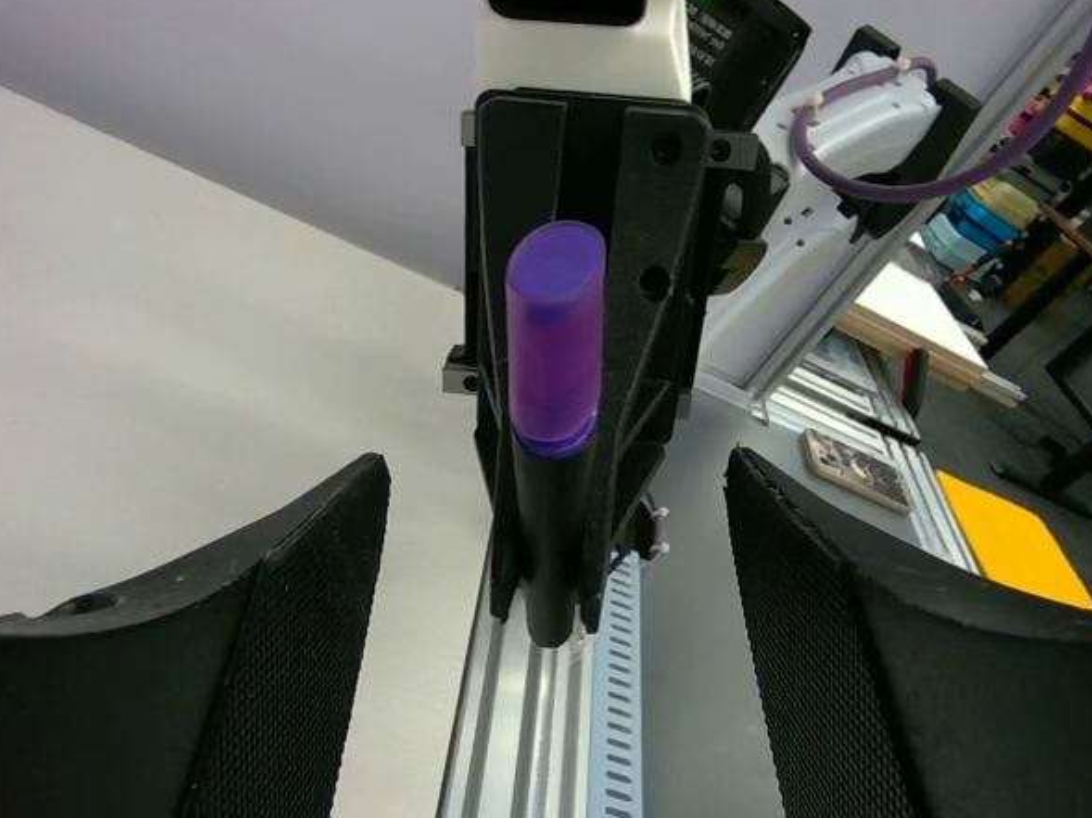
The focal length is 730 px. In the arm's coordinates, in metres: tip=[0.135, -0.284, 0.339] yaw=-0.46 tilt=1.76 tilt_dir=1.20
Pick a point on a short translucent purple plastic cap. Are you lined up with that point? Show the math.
Short translucent purple plastic cap: pixel (555, 336)
Where the gripper would land if lowered straight down: (521, 519)
Error right in the image ≈ -0.017 m (measured in the arm's xy plane; from this camera angle, the point appears right of the landing spot)
Error up in the image ≈ -0.014 m (measured in the arm's xy plane; from this camera angle, the point appears above the landing spot)
Image right, in the arm's axes = (cos(yaw), sin(yaw)) = (cos(-0.46), sin(-0.46)) = (0.896, -0.444)
Image up, in the arm's axes = (-sin(yaw), cos(yaw)) = (0.444, 0.896)
Move = error right × image right + error up × image up = -0.017 × (0.896, -0.444) + (-0.014) × (0.444, 0.896) = (-0.021, -0.005) m
Target = tip + move = (0.135, -0.284) + (-0.021, -0.005) = (0.114, -0.289) m
Length of the move = √((-0.021)² + (-0.005)²) = 0.022 m
Lined up (within 0.02 m)? 0.022 ≥ 0.02, so no
